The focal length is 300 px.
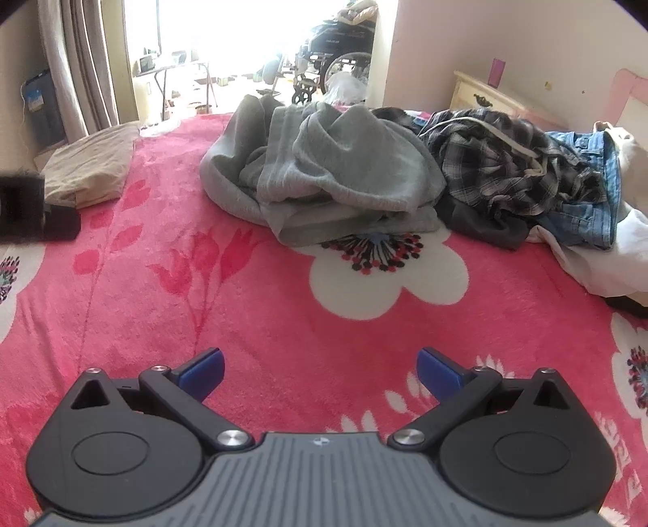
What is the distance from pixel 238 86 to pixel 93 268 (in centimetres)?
264.2

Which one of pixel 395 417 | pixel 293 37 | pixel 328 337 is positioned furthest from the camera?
pixel 293 37

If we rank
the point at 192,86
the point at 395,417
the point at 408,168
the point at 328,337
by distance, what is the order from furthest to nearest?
the point at 192,86
the point at 408,168
the point at 328,337
the point at 395,417

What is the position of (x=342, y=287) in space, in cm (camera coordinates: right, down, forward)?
(2.1, 0.9, 30.3)

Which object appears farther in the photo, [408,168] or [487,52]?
[487,52]

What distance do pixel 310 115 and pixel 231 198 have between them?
0.140m

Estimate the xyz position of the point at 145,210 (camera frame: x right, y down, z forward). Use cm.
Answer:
(-25.0, -9.7, 37.3)

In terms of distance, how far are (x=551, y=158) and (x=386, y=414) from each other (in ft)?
1.508

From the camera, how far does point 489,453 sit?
4.8 cm

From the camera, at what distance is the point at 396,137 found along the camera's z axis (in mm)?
373

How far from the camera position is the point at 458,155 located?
38.4 centimetres

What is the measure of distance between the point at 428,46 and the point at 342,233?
1558mm

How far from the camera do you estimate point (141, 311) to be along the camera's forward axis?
266mm

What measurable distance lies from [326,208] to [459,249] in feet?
0.578

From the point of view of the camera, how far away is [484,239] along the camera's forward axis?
369 mm

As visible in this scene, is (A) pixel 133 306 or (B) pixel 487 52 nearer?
(A) pixel 133 306

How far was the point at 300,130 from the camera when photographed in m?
0.317

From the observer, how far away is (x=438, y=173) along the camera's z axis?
1.298ft

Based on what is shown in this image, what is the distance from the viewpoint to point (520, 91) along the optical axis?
115.7 centimetres

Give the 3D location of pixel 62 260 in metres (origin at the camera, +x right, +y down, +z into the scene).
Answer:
(-0.348, -0.024, 0.298)

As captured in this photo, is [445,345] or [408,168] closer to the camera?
[445,345]

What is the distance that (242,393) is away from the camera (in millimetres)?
226

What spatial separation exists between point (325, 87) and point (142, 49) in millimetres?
1316
